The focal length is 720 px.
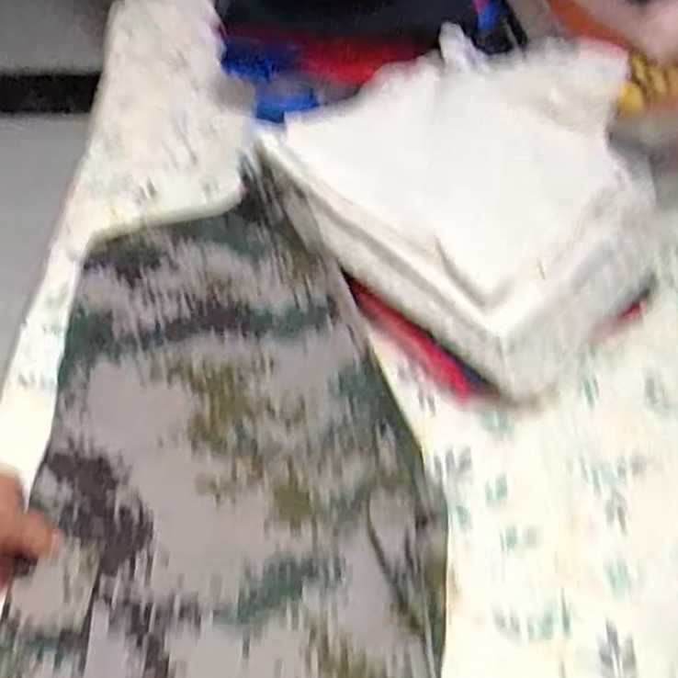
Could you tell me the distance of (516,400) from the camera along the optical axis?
2.038 feet

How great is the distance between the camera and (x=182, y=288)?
737 mm

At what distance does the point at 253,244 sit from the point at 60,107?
1.729 metres

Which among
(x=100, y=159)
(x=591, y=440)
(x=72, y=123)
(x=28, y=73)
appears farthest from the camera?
(x=28, y=73)

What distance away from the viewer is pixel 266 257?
725 mm

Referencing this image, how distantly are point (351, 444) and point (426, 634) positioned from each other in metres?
0.173

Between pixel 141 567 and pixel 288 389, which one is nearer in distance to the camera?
pixel 141 567

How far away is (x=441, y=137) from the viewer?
748 mm

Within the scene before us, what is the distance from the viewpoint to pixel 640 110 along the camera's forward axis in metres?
0.713

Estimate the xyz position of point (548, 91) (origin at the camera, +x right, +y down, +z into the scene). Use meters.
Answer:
(0.213, -0.251, 0.734)

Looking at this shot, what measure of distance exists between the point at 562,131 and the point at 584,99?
0.037 m

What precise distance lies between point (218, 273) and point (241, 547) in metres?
0.296

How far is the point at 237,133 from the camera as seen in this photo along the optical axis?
36.18 inches

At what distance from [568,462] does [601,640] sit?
5.51 inches

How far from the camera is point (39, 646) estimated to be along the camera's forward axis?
505mm

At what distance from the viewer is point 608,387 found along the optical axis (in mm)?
644

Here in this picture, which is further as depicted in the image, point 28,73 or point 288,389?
point 28,73

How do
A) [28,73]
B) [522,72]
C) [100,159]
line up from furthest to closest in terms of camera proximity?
[28,73] > [100,159] > [522,72]

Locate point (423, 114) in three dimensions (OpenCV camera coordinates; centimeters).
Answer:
(8.9, -23.5, 75.5)

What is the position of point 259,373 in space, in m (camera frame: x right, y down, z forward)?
(-0.075, 0.032, 0.677)

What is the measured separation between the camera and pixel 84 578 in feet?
1.743

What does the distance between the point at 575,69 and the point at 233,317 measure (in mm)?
423

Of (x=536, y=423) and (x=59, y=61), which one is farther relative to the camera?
(x=59, y=61)
